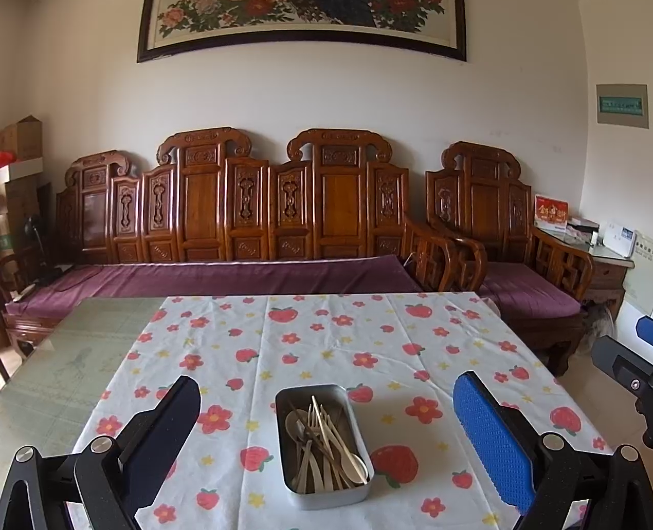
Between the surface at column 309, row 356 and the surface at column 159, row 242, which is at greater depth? The surface at column 159, row 242.
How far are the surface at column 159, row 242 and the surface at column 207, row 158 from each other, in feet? Close to 1.7 ft.
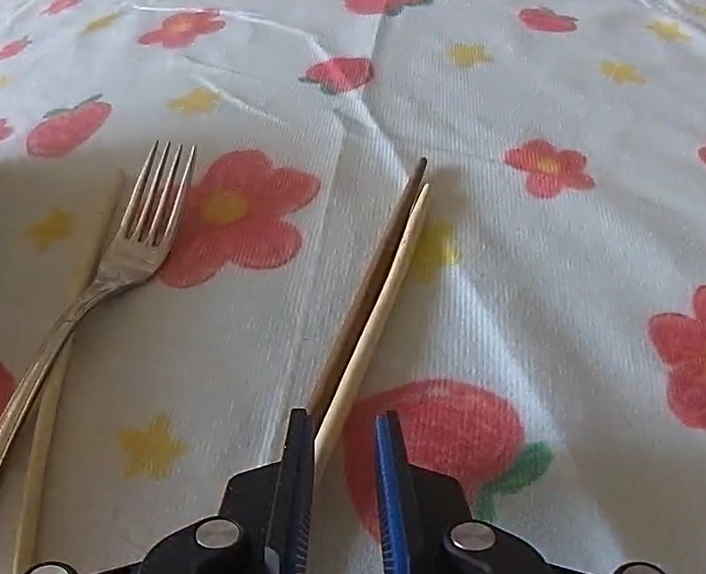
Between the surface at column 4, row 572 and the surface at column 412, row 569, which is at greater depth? The surface at column 4, row 572.
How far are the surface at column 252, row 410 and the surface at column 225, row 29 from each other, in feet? Close to 0.8 ft.
